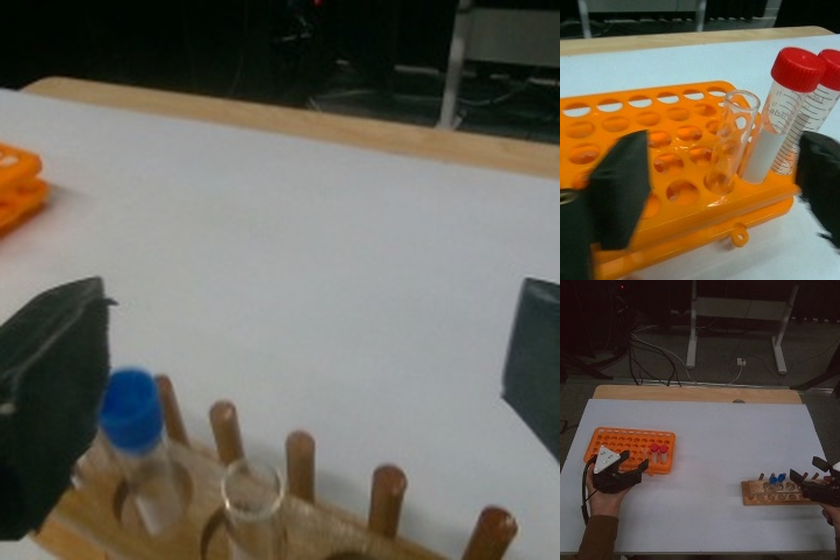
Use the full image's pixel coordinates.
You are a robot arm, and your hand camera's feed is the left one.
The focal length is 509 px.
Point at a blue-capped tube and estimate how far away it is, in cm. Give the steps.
Position in the image: (134, 425)
Edge pixels: (114, 458), (164, 445)
Apparent size = √((164 - 114)² + (458 - 445)²) = 52 px
Actual size ≈ 1.3 cm
Distance from the camera = focal length · actual size / apparent size = 509 · 1.3 / 52 = 12.7 cm
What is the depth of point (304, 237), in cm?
36.7
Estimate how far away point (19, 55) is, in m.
1.401
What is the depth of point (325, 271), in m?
0.338
